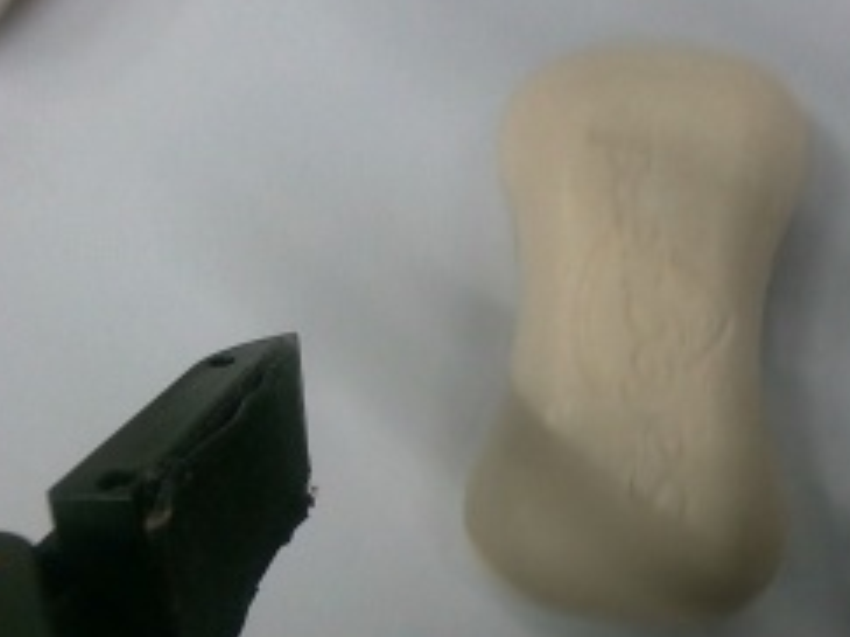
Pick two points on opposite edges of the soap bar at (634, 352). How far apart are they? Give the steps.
Physical size ≈ 9.5 cm
Edge pixels: (617, 617), (654, 44)
Size in the image = √((654 - 617)² + (617 - 44)²) = 574 px
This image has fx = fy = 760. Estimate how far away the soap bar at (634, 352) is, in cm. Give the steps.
Distance from the camera = focal length · physical size / size in the image = 760 · 9.5 / 574 = 12.6 cm
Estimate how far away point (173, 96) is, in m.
0.156
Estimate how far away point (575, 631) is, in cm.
14.1
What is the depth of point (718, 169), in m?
0.116
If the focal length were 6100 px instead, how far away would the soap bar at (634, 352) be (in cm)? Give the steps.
Distance from the camera = focal length · physical size / size in the image = 6100 · 9.5 / 574 = 101.0 cm
